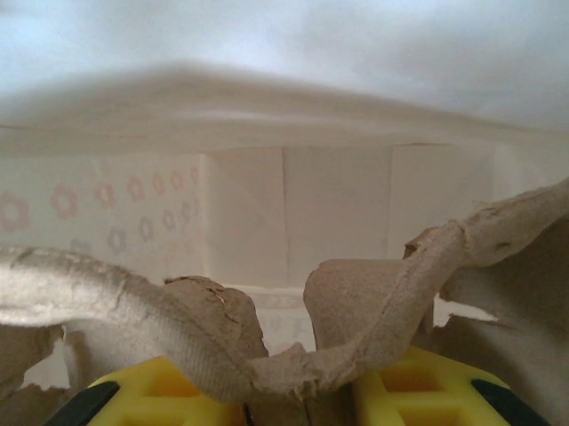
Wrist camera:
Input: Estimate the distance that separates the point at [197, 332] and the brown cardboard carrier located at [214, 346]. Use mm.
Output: about 4 millimetres
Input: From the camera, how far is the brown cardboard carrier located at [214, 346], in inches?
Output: about 2.3 inches
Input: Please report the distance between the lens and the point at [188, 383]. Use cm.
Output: about 6.9 centimetres
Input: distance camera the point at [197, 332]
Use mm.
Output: about 59 millimetres
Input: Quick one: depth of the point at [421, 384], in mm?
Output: about 69 millimetres
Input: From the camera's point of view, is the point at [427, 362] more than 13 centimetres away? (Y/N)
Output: N
